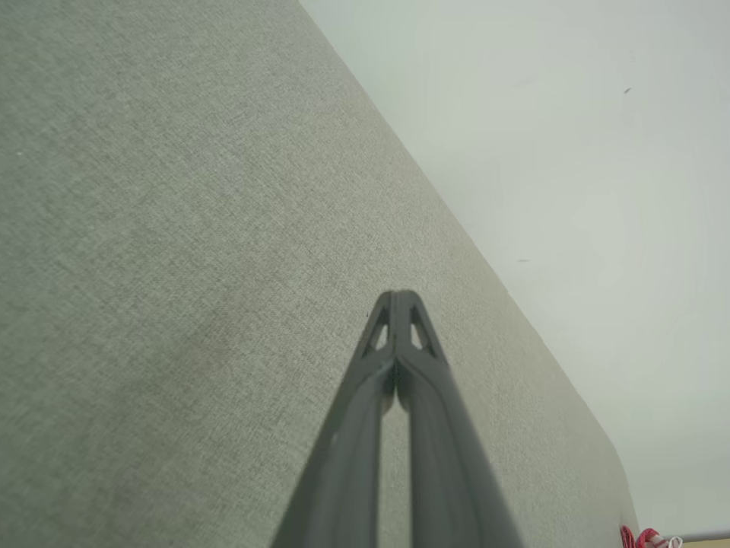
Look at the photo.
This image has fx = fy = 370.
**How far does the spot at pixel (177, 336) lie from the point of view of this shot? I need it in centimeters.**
13.7 cm.

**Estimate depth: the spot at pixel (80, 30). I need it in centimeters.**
15.1 cm.

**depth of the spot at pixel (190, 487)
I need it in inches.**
5.0 in.

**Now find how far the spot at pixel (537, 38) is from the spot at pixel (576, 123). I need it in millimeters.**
123 mm.

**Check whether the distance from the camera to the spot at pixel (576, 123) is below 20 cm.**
No.

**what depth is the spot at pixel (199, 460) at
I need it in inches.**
5.1 in.

